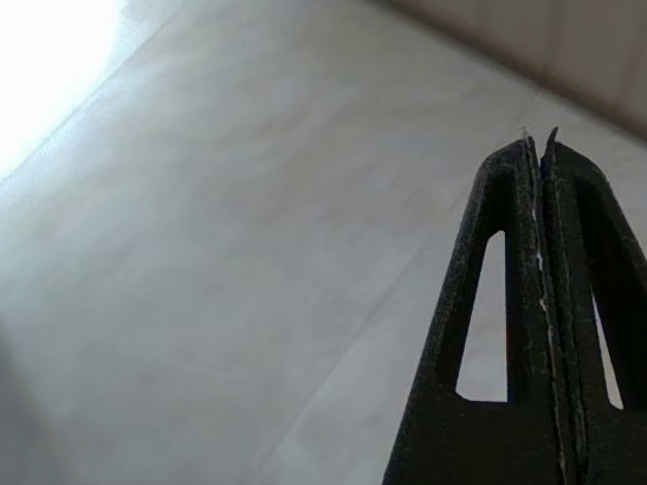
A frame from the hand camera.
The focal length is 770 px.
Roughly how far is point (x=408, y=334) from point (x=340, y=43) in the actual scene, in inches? Approx. 18.7 in
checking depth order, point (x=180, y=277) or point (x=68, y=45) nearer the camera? Point (x=180, y=277)
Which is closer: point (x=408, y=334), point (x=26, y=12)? Point (x=408, y=334)
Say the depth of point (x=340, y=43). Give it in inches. Approx. 46.9 in
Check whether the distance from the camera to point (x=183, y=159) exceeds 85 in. No
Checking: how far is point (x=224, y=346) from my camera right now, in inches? Approx. 41.9 in
